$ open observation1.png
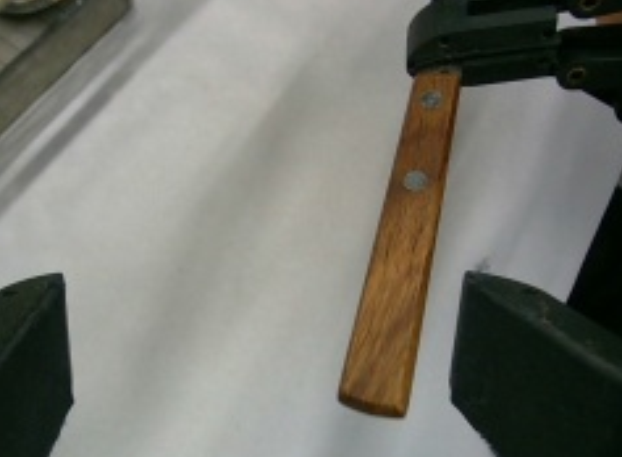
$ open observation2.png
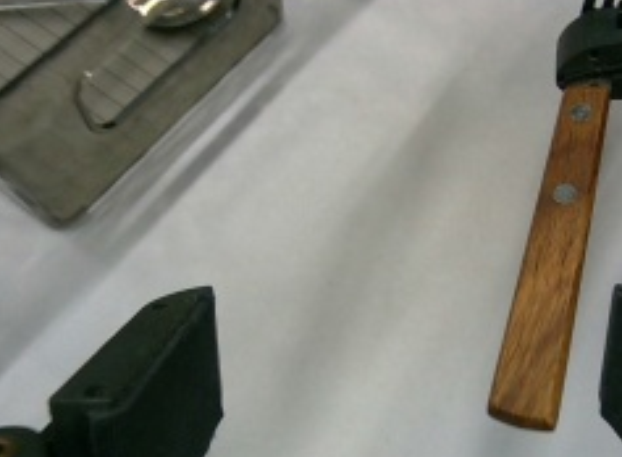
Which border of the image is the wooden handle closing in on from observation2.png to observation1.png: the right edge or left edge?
left edge
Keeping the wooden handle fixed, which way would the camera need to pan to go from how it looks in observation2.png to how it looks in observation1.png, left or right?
right
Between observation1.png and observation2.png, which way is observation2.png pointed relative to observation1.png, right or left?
left
